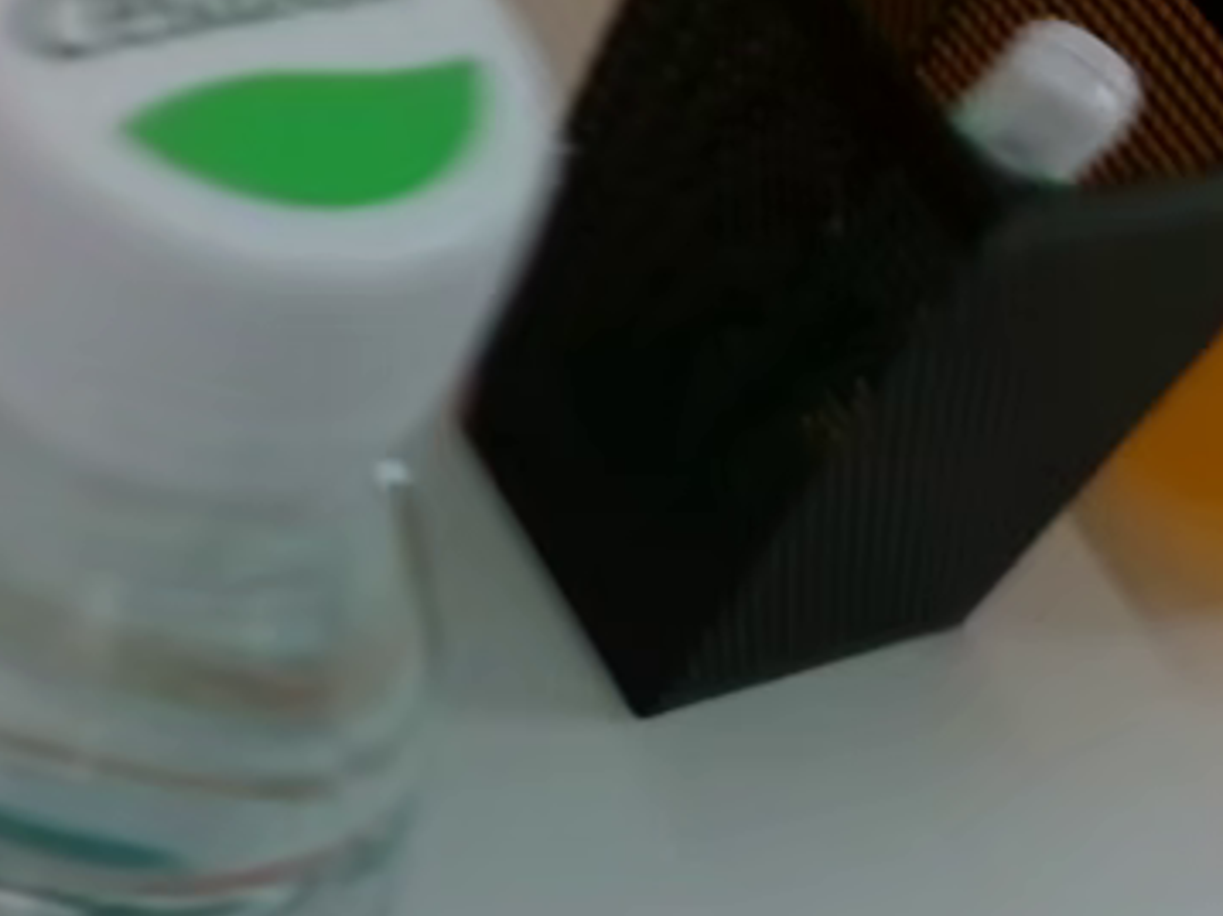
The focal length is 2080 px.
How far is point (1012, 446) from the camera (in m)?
0.301
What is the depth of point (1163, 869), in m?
0.344
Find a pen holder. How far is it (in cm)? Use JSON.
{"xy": [811, 370], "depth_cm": 27.4}
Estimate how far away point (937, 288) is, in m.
0.253
